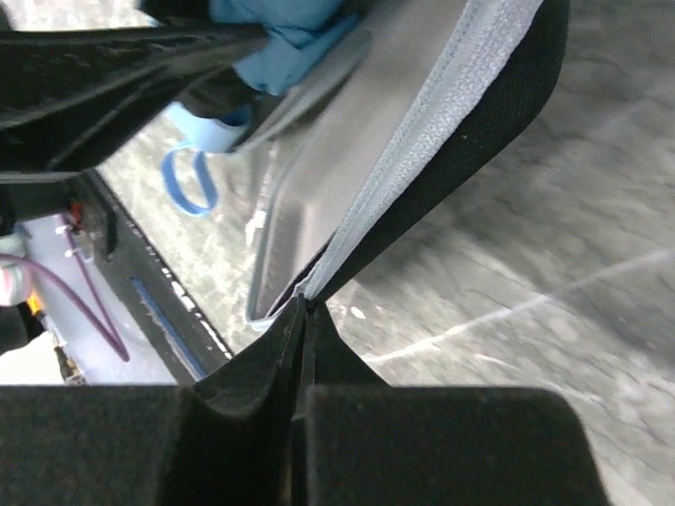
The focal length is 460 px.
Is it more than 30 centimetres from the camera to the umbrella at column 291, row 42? Nope.
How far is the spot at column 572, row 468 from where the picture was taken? Roughly 3.0 centimetres.
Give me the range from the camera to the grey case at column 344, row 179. Roughly 20.2 centimetres.
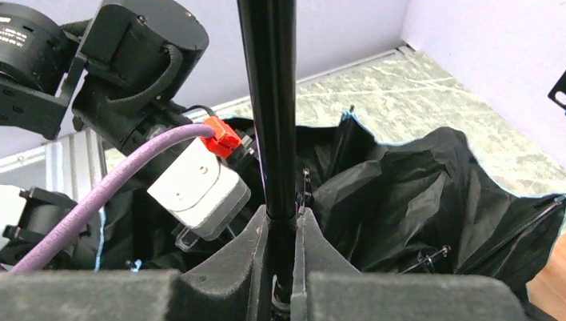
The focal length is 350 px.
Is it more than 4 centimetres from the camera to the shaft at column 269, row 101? Yep.
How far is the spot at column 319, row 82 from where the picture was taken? Roughly 73.9 centimetres.
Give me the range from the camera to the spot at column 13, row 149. Roughly 65.7 centimetres.
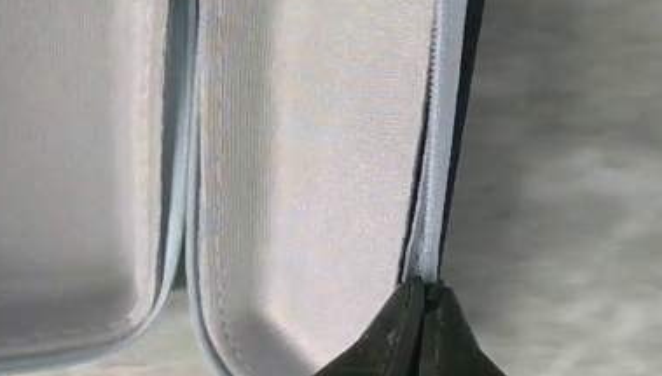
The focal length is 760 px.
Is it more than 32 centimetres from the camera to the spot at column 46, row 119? Nope.
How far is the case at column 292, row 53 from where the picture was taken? Roughly 18.9 centimetres.
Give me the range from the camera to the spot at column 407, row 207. Roughly 19.5 centimetres.
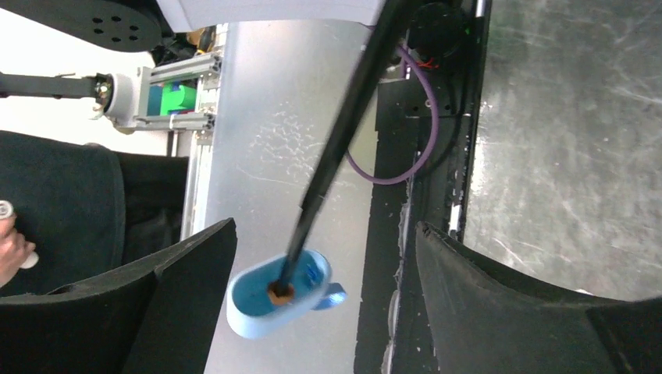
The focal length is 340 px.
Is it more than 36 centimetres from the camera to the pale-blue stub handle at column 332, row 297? Nope.
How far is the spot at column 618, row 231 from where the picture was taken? Roughly 30.6 centimetres.
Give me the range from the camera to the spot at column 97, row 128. Roughly 98.6 centimetres.
